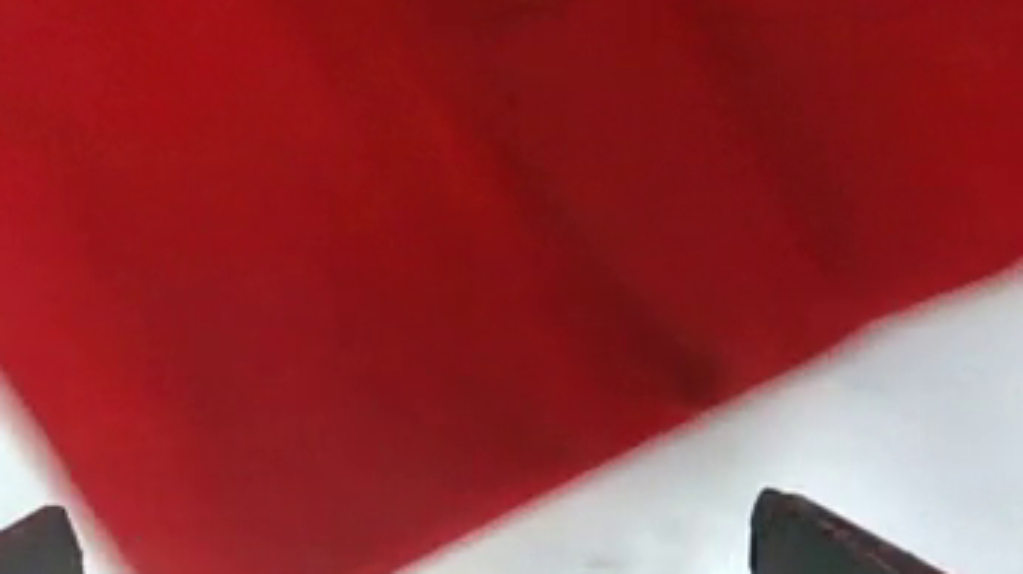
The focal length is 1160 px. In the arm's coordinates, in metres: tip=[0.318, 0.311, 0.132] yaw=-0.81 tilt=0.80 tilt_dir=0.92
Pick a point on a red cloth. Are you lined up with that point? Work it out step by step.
Red cloth: at (388, 81)
Going straight down, the gripper lands at: (505, 423)
Gap right in the picture ≈ -0.027 m
Gap up in the picture ≈ 0.075 m
Picture right, in the arm's axes = (cos(yaw), sin(yaw)) = (cos(-0.81), sin(-0.81)) = (0.689, -0.724)
Picture up, in the arm's axes = (-sin(yaw), cos(yaw)) = (0.724, 0.689)
Move = gap right × picture right + gap up × picture up = -0.027 × (0.689, -0.724) + 0.075 × (0.724, 0.689) = (0.036, 0.071) m
Target = tip + move = (0.318, 0.311) + (0.036, 0.071) = (0.354, 0.382) m
Distance to move = √(0.036² + 0.071²) = 0.080 m
Lined up (within 0.02 m)? 0.080 ≥ 0.02, so no
